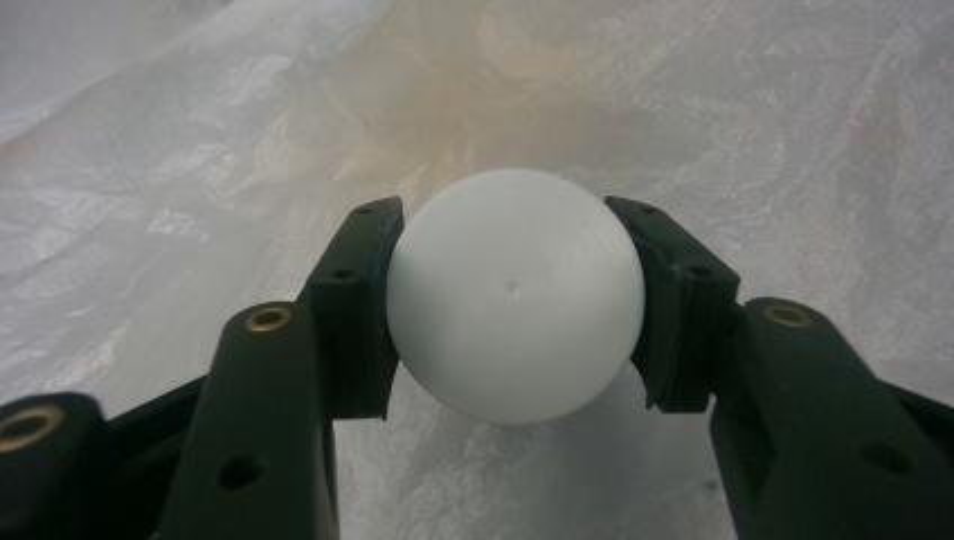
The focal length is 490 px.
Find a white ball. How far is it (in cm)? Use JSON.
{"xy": [514, 273], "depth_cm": 8.9}
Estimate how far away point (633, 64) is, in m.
0.174
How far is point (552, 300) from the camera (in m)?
0.087
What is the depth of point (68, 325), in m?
0.178
